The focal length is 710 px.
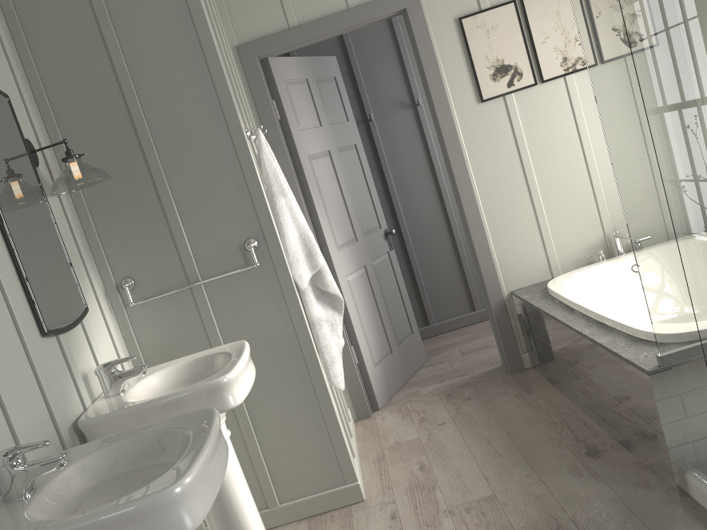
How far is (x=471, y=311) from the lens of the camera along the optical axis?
17.7ft

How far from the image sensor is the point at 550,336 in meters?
3.50

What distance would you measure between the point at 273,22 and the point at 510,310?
205 cm

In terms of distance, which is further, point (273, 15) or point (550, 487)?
point (273, 15)

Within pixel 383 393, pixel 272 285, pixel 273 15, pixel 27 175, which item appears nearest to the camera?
pixel 27 175

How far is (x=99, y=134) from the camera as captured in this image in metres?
2.84

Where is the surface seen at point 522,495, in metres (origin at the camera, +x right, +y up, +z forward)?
(0.65, -0.89, 2.74)

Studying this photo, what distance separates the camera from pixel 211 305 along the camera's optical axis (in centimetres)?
295

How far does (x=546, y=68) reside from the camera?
12.8 ft

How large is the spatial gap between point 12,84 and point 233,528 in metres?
1.83

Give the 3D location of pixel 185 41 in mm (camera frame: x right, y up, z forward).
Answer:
(-668, 889, 2815)

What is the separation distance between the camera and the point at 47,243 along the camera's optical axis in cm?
242

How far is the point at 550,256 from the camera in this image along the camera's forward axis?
4031mm

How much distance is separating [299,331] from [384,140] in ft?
8.46

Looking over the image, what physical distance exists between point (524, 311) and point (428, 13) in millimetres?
1683

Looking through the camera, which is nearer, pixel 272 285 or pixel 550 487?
pixel 550 487

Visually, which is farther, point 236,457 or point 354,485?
point 354,485

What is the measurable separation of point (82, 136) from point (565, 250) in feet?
8.62

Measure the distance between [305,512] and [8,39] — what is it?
230cm

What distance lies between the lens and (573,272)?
12.8 feet

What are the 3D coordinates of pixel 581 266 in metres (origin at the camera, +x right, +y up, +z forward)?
(1.29, -0.01, 4.05)

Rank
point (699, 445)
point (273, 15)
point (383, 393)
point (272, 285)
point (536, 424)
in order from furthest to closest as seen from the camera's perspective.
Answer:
1. point (383, 393)
2. point (273, 15)
3. point (536, 424)
4. point (272, 285)
5. point (699, 445)

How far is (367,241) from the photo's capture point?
14.5ft
